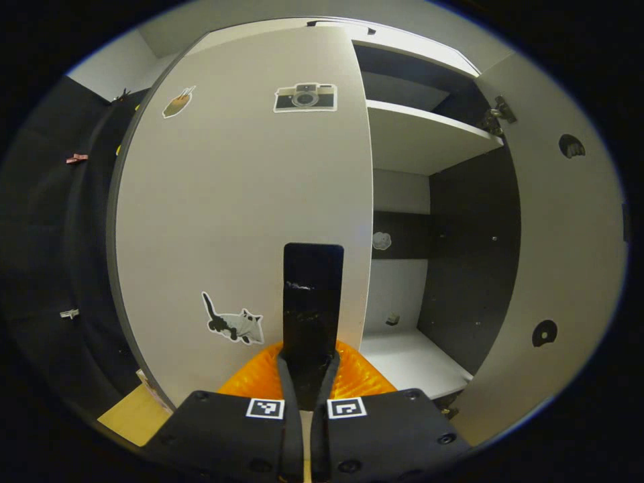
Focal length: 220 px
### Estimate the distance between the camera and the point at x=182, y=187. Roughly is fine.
Approximately 143mm

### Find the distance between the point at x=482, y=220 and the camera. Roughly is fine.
Approximately 290mm

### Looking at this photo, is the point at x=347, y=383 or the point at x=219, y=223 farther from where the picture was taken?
The point at x=219, y=223

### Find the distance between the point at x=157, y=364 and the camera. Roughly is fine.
Approximately 148mm

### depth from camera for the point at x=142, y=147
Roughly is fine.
Approximately 136mm

